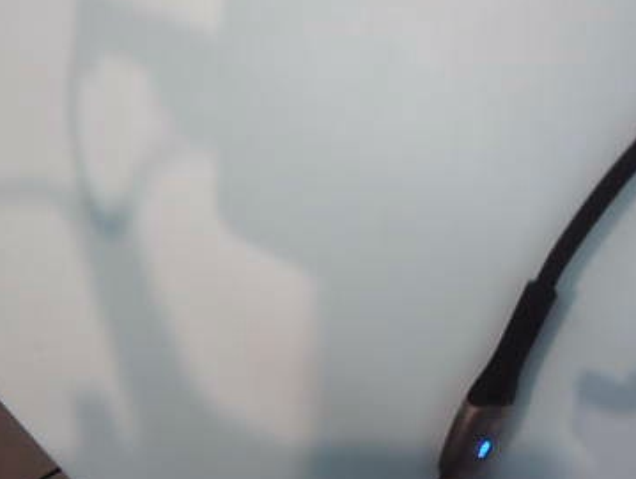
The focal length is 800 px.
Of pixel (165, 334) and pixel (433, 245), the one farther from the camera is pixel (165, 334).
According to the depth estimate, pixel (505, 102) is 14.8 cm from the camera.
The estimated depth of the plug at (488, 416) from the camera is 15.7 cm.
